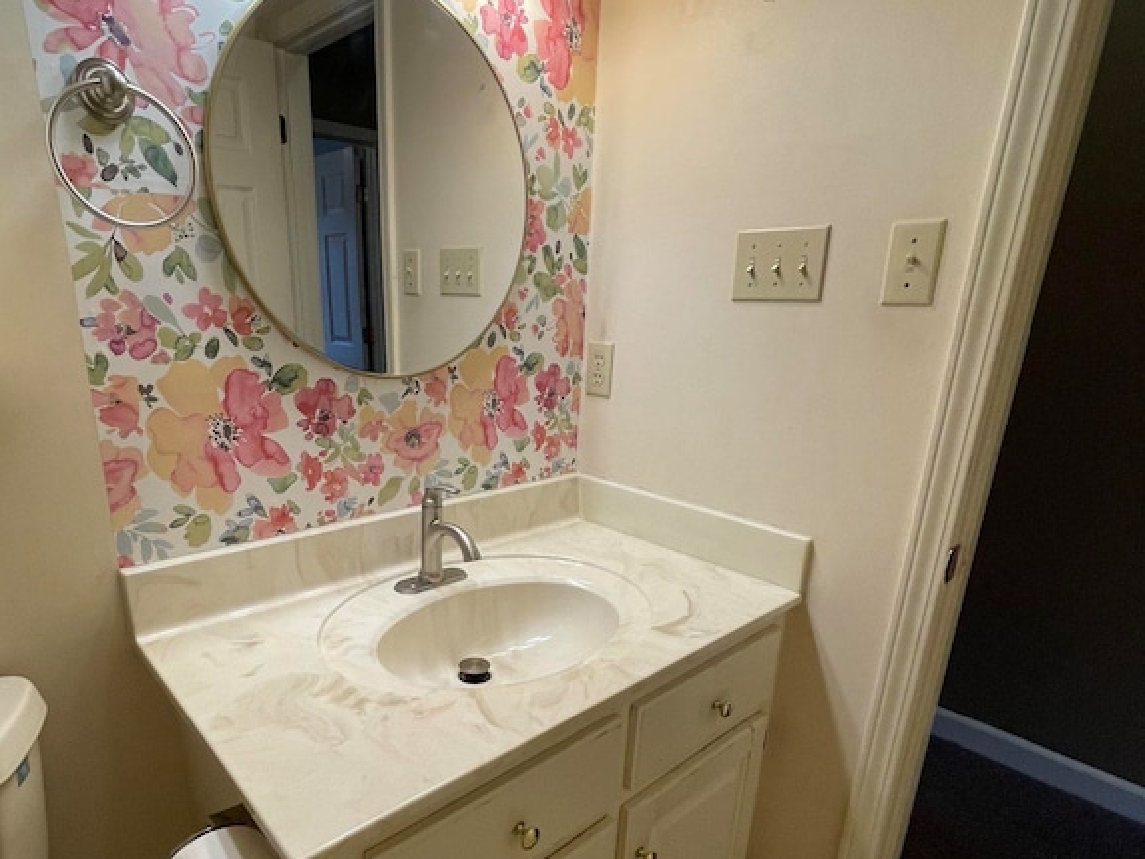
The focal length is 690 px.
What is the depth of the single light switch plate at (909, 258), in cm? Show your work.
Opposite edges: (920, 221), (906, 307)
True span: about 11.9 cm
Span in pixels = sqrt((920 - 906)^2 + (307 - 221)^2) = 87 px
Depth = focal length * true span / span in pixels = 690 * 11.9 / 87 = 94.4 cm
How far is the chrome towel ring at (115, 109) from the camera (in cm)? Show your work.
Opposite edges: (53, 100), (189, 208)
True span: about 20.0 cm
Span in pixels = sqrt((189 - 53)^2 + (208 - 100)^2) = 174 px
Depth = focal length * true span / span in pixels = 690 * 20.0 / 174 = 79.3 cm
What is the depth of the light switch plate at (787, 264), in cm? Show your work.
Opposite edges: (733, 264), (826, 264)
True span: about 14.3 cm
Span in pixels = 826 - 733 = 93 px
Depth = focal length * true span / span in pixels = 690 * 14.3 / 93 = 106.1 cm
